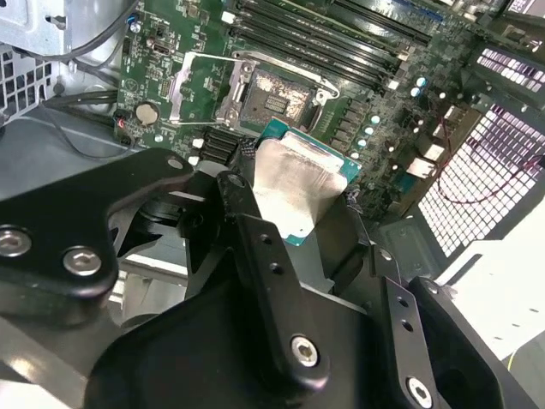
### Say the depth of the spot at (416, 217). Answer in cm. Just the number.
33.4

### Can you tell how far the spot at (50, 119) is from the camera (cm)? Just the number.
32.1

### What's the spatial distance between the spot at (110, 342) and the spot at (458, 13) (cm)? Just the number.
26.2

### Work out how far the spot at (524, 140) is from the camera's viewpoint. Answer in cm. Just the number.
23.9

